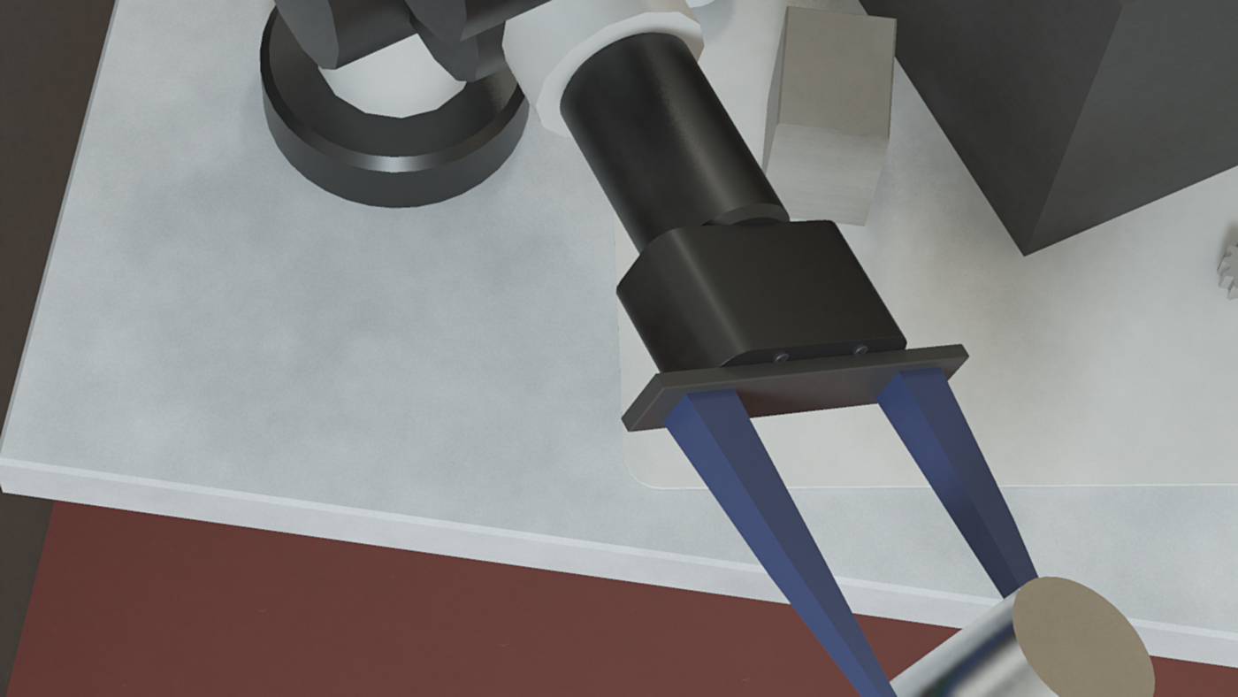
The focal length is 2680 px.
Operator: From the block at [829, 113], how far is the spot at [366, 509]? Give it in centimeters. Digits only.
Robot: 22.6
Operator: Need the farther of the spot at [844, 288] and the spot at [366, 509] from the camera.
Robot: spot at [366, 509]
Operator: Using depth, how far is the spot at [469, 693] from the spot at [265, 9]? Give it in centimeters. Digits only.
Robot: 72.3
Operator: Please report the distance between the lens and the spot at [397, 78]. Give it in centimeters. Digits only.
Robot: 100.2
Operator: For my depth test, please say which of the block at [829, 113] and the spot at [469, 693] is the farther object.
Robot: spot at [469, 693]
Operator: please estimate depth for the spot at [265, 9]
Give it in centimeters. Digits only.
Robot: 108.7
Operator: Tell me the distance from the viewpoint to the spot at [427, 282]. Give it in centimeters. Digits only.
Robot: 103.3
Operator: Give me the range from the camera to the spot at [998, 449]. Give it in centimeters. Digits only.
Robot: 101.3
